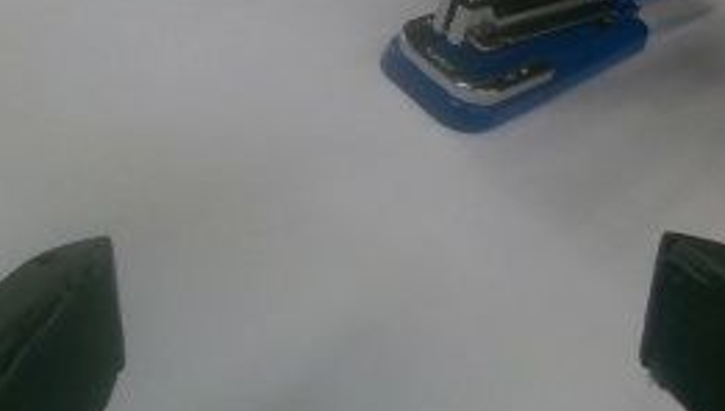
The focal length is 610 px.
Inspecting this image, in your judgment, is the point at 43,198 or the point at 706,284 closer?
the point at 706,284

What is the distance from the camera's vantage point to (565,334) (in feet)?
0.605

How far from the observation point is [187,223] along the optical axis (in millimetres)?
186

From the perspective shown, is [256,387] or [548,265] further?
[548,265]

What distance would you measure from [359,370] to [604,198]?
0.394 ft

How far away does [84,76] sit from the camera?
223mm

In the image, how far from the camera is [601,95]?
27.3cm

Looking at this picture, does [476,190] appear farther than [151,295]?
Yes

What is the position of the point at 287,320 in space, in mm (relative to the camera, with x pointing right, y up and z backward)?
(-22, -33, -170)

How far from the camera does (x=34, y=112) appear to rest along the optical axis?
20.6 centimetres

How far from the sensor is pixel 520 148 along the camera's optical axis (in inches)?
9.42

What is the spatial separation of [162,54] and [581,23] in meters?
0.180

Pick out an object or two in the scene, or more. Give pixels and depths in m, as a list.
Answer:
- stapler (509, 45): 0.244 m

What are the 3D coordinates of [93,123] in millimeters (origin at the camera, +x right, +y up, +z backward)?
(-95, 29, -208)

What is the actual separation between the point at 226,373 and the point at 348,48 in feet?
0.521

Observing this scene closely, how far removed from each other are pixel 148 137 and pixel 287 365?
0.323 ft

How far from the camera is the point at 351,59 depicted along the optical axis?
259 millimetres

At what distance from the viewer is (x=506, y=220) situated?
8.35 inches
